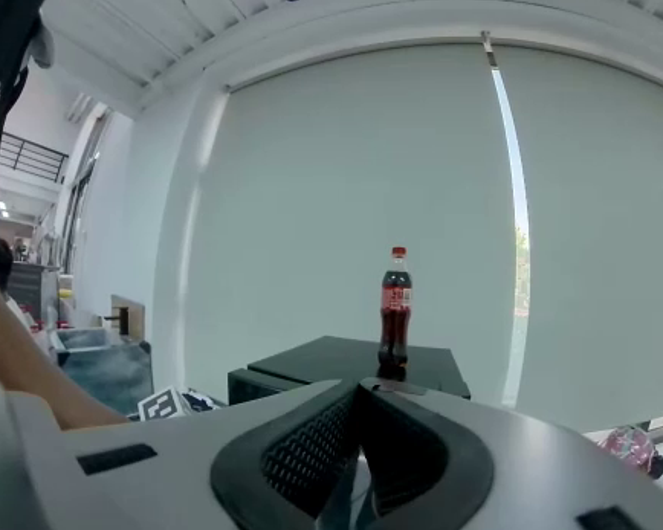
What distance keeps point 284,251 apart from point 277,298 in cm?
21.8

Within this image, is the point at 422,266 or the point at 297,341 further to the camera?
the point at 297,341

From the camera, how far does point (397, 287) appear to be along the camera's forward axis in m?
0.419

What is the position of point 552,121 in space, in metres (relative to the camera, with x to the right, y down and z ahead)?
(0.955, -0.652, 0.648)

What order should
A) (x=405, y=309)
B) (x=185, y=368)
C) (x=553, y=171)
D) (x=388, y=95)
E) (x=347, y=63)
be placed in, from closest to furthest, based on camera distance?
(x=405, y=309) → (x=553, y=171) → (x=388, y=95) → (x=347, y=63) → (x=185, y=368)

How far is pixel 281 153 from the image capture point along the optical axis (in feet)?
3.742

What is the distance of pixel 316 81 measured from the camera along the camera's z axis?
113.1 centimetres

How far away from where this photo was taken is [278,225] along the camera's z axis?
108.8 cm

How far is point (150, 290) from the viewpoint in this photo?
1.140 meters

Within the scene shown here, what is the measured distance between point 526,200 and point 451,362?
2.358 ft

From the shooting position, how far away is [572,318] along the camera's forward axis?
57.6 cm

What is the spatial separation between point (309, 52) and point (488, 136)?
1.148m

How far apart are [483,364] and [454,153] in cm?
85.0

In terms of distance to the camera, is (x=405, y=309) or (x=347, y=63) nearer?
(x=405, y=309)

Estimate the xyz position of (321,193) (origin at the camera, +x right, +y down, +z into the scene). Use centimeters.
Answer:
(-4.8, -32.4, 102.1)

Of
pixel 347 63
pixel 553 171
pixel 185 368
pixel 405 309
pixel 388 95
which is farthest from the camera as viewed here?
pixel 185 368

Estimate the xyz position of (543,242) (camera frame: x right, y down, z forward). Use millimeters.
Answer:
(784, -88, 651)

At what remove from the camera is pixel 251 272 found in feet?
3.673

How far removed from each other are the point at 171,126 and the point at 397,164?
1.529 m

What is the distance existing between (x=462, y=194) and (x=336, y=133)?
652 millimetres

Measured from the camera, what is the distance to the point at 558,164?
2.088 ft

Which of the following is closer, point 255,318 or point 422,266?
point 422,266

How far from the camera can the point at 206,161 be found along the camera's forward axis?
137.8cm
